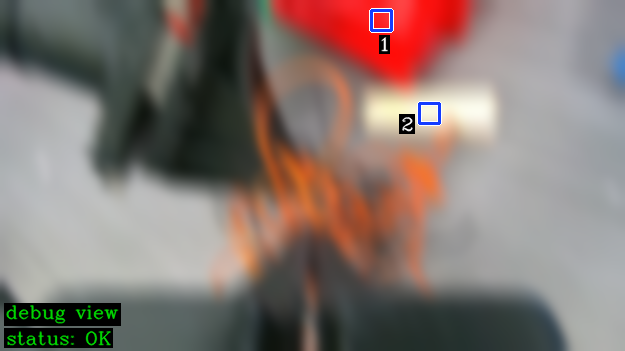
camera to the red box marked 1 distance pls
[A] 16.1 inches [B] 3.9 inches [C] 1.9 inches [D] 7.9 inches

[D] 7.9 inches

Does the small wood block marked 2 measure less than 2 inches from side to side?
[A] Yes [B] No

[A] Yes

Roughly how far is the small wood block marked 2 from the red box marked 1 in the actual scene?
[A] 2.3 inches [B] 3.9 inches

[A] 2.3 inches

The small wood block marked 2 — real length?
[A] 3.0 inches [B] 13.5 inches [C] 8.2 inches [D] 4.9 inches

[A] 3.0 inches

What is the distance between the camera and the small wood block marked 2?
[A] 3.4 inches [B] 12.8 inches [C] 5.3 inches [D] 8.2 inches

[D] 8.2 inches

